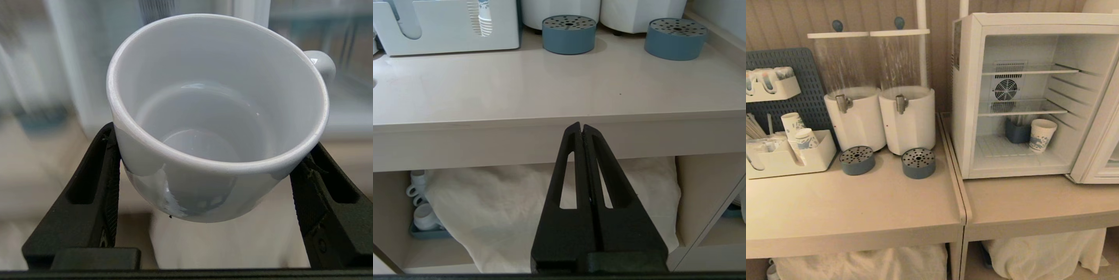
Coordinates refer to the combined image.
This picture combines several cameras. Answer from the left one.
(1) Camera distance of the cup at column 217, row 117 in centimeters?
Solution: Roughly 14 cm.
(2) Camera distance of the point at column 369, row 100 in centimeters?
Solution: Roughly 54 cm.
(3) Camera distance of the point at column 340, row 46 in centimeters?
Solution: Roughly 51 cm.
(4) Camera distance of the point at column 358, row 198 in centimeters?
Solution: Roughly 8 cm.
